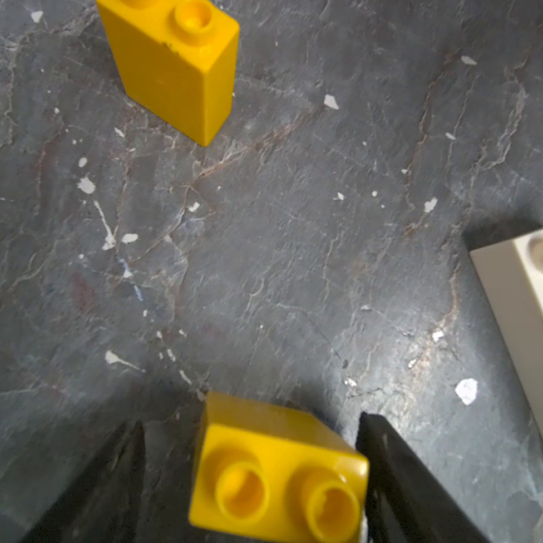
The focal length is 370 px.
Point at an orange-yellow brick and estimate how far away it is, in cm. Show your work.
Location: (280, 477)
Edge pixels: (194, 457), (365, 491)
Span in pixels = sqrt((365 - 194)**2 + (491 - 457)**2) = 174 px
Physical span ~ 3.2 cm
Depth = focal length * physical span / span in pixels = 370 * 3.2 / 174 = 6.8 cm
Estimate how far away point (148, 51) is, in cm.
9.0
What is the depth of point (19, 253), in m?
0.11
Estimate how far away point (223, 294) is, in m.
0.11
